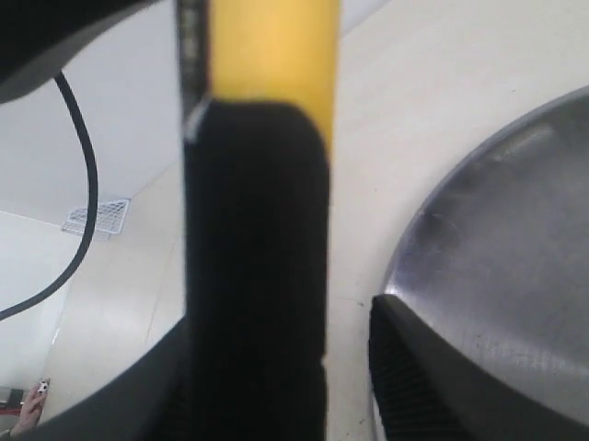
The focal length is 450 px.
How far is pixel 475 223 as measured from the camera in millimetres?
209

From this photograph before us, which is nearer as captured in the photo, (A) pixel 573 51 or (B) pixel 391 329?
(B) pixel 391 329

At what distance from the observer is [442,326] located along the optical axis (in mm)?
206

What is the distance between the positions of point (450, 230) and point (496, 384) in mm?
148

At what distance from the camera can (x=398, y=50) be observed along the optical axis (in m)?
0.326

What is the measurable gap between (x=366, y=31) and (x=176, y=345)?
1.114 ft

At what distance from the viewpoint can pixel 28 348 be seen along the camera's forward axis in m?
1.965

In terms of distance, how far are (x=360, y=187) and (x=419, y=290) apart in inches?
3.91

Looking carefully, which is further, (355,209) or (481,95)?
(355,209)

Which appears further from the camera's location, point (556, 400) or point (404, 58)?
point (404, 58)

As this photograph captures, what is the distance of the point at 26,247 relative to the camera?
5.901ft

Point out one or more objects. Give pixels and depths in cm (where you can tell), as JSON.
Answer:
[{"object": "plate", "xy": [516, 257], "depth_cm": 19.0}, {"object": "black handle", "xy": [257, 267]}]

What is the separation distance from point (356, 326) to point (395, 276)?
0.153ft

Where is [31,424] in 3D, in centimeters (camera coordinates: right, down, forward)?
(-91.9, 79.3, 160.8)

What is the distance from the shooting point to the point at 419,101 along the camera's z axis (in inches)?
11.32

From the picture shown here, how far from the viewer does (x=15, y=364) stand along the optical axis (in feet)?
6.437

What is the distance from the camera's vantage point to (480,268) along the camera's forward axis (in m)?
0.200

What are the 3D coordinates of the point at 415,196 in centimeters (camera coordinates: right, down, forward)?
(6.9, -0.2, 25.7)
